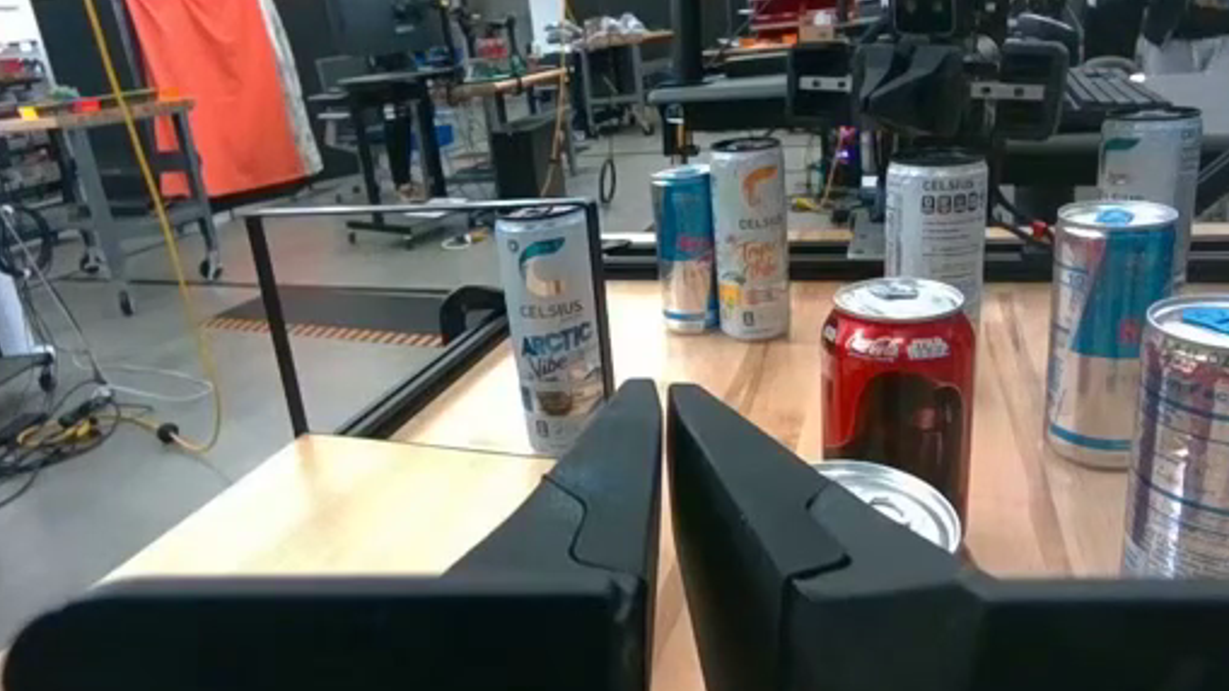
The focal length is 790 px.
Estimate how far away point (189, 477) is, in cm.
228.8
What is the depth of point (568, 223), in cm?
44.2
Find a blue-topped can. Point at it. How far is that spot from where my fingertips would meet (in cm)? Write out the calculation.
Where the fingertips would meet: at (663, 415), depth ≈ 11.0 cm
Blue-topped can: at (684, 184), depth ≈ 61.6 cm
Forward = object depth - fingertip depth = 61.6 - 11.0 = 50.6 cm
Right of the fingertips ≈ 6.3 cm
Down from the fingertips ≈ -9.2 cm
Straight-line distance = √(forward² + right² + down²) = √(50.6² + 6.3² + (-9.2)²) = 51.8 cm
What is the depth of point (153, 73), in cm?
483.9
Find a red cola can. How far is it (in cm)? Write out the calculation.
Position in the image: (899, 339)
Edge pixels: (824, 398), (971, 398)
Span in pixels = 971 - 824 = 147 px
Actual span ≈ 6.0 cm
Depth = focal length · actual span / span in pixels = 790 · 6.0 / 147 = 32.2 cm
